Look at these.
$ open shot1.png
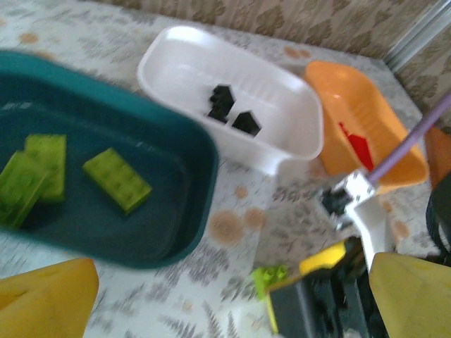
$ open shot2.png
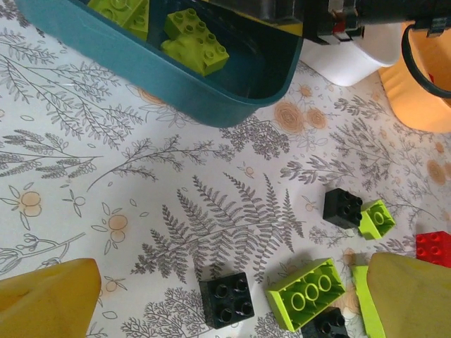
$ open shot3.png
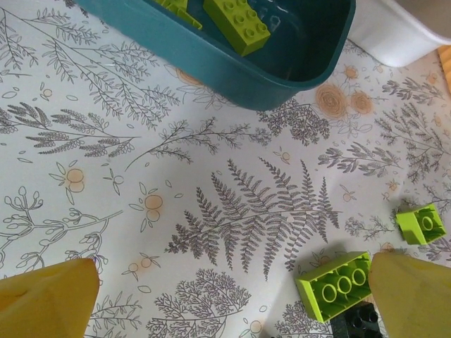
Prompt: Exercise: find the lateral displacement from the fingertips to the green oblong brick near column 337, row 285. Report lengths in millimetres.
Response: 84 to the right

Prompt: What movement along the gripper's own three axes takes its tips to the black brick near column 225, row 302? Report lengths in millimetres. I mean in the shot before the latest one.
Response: 4 to the left, 96 down, 62 forward

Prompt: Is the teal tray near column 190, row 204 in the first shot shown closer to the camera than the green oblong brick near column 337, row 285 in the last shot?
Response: no

